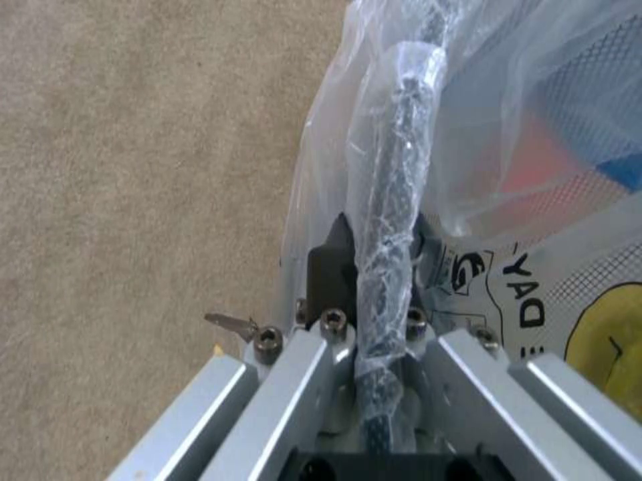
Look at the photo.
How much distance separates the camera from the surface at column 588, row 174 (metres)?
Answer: 0.201 metres
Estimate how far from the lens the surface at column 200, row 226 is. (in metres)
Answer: 0.427 metres
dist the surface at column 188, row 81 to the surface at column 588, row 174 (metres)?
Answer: 0.457 metres
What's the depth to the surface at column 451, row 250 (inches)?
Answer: 10.6 inches
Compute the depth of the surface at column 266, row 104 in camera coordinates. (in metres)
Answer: 0.477 metres
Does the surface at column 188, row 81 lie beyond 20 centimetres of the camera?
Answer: yes
